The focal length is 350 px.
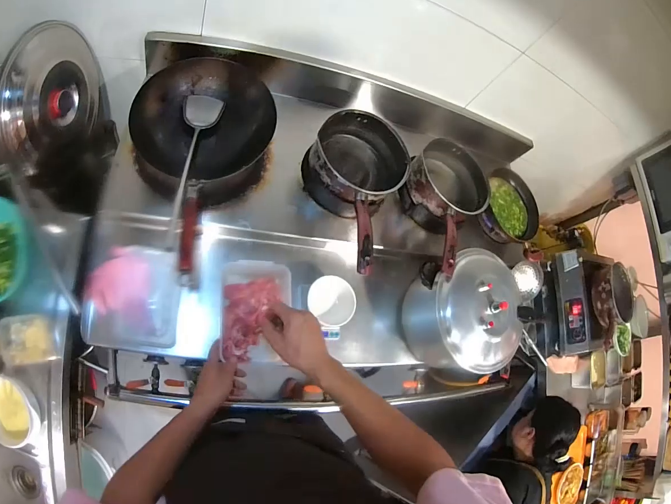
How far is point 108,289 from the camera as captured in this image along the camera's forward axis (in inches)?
25.09

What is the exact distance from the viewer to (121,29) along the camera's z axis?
68.8cm

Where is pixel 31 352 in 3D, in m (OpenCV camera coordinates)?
(-0.632, 0.217, 0.494)

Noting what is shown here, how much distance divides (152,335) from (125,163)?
15.42 inches

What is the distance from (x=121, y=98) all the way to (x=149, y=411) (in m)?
1.17

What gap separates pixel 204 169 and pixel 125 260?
0.921ft

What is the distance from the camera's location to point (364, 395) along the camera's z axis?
1.515ft

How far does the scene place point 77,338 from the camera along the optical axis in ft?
1.95

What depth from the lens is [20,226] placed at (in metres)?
0.53

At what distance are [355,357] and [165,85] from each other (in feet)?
2.92

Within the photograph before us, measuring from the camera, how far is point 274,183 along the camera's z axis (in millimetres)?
831

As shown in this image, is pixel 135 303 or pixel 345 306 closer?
pixel 135 303

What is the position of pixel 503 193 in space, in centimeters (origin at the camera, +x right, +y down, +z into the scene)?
(55.7, -18.9, 104.9)

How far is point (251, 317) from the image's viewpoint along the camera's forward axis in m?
0.73

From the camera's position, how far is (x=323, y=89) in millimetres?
907

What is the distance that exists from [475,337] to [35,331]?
980 millimetres

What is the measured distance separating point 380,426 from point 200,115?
0.74 meters

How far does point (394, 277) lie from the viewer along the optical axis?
2.973ft

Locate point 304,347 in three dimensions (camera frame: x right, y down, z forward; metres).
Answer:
(-0.047, 0.142, 0.506)
